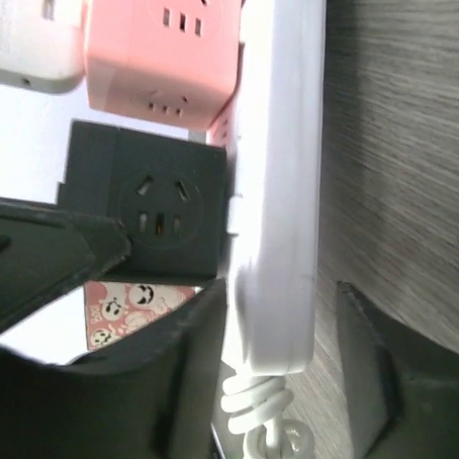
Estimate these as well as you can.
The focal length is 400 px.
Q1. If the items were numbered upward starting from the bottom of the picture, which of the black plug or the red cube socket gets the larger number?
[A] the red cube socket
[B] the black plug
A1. [A] the red cube socket

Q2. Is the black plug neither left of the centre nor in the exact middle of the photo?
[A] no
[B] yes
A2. [A] no

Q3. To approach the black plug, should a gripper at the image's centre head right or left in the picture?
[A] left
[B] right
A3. [A] left

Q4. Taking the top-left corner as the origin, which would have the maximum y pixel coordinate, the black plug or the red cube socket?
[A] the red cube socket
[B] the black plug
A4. [B] the black plug

